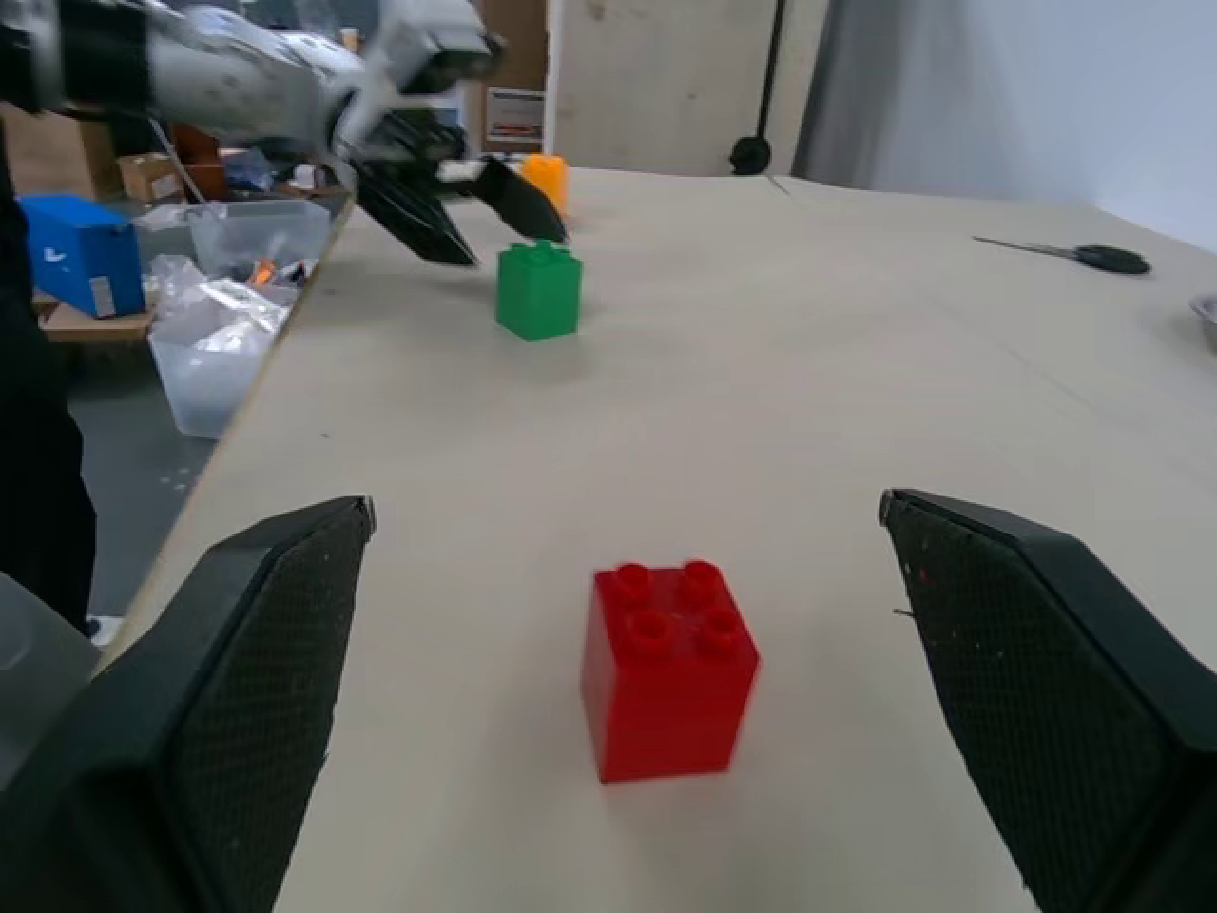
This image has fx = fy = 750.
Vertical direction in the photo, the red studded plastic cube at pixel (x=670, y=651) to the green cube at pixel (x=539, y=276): up.
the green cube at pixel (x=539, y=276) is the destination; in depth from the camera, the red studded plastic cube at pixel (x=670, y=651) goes farther
